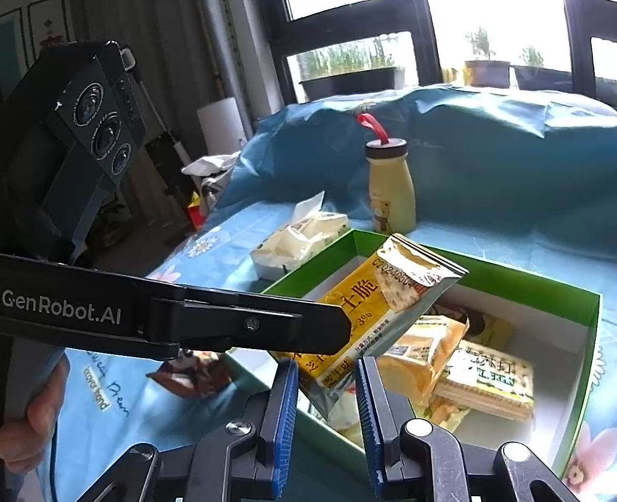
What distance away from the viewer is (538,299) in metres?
0.227

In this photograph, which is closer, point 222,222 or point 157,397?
point 157,397

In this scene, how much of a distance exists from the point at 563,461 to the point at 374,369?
12.4cm

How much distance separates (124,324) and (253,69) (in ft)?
4.802

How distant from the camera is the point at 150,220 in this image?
7.385ft

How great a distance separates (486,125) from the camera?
438 mm

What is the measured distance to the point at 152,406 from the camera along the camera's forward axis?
0.274 m

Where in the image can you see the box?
(586, 337)

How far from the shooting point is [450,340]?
0.633 feet

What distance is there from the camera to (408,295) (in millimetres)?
134

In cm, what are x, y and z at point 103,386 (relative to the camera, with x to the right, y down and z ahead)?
(-25.6, 15.8, 31.7)

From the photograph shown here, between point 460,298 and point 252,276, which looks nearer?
point 460,298

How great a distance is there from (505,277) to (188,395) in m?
0.303

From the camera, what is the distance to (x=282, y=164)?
2.469 feet

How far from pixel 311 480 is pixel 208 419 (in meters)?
0.117

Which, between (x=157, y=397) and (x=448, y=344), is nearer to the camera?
(x=448, y=344)

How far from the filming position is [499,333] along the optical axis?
25.4 centimetres

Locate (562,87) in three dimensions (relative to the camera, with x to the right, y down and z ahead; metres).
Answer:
(0.861, -0.602, 0.768)
